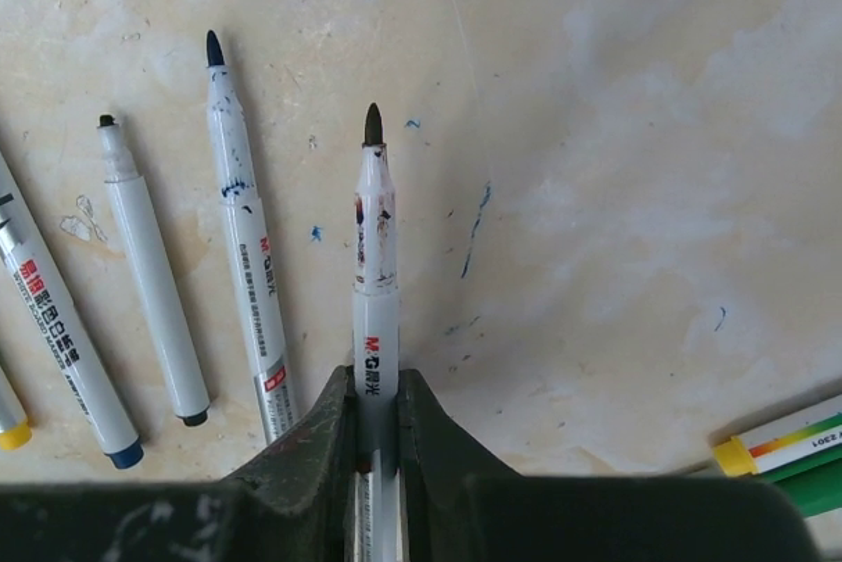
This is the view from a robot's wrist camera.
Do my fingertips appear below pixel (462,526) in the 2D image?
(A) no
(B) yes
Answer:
A
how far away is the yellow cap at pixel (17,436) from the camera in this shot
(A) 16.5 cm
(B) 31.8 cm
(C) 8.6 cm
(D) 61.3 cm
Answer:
A
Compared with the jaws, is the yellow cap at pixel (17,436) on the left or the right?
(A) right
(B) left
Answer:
B
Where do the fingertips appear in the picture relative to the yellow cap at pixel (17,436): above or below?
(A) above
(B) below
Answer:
A
